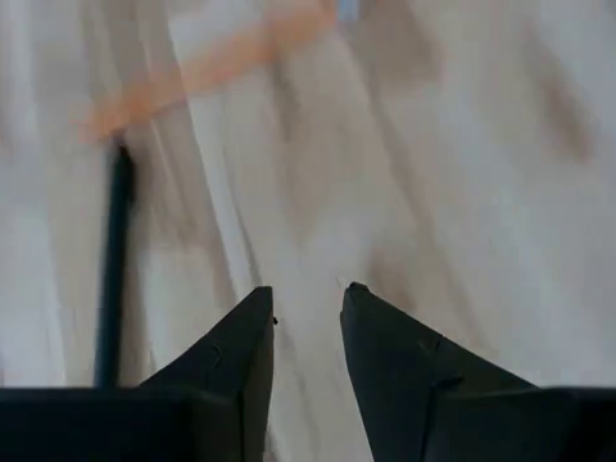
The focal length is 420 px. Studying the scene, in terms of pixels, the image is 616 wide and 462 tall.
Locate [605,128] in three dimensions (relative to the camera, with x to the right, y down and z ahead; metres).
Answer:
(0.134, -0.046, 0.197)

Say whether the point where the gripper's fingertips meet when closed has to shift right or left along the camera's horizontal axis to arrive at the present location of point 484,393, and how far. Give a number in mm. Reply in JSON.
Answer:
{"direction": "right", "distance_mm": 21}

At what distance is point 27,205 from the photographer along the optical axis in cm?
20.9

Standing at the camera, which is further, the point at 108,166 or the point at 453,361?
the point at 108,166

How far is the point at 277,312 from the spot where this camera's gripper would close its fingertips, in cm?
7.8

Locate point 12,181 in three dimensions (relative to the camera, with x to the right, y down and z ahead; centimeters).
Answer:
(-16.2, -2.7, 21.4)

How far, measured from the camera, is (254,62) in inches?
8.79

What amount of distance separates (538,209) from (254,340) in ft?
0.532

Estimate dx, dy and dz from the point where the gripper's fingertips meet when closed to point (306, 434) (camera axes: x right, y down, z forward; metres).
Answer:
(-0.003, 0.063, 0.059)

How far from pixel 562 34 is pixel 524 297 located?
13.4 cm

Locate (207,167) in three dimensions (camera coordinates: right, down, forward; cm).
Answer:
(-5.1, -3.2, 20.7)

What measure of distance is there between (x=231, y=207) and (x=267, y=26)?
0.351ft

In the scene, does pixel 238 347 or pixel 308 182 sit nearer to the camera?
pixel 238 347

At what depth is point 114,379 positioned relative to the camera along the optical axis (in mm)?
180

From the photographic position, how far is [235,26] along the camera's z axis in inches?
9.11

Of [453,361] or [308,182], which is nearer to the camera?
[453,361]

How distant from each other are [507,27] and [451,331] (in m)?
0.155

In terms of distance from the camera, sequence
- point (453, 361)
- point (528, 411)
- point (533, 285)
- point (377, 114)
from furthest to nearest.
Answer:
point (377, 114) → point (533, 285) → point (453, 361) → point (528, 411)

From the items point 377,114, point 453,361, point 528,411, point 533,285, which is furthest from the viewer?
point 377,114

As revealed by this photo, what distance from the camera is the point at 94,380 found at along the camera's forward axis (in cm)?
18.0

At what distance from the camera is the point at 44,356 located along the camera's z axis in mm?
185

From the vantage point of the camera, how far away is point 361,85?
0.214m

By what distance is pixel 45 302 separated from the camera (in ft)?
0.633

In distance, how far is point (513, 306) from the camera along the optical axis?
7.01 inches

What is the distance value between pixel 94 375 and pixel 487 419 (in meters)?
0.182

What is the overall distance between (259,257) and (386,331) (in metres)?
0.119

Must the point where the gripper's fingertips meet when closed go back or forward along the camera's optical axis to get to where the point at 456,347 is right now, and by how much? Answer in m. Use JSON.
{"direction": "back", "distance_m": 0.036}
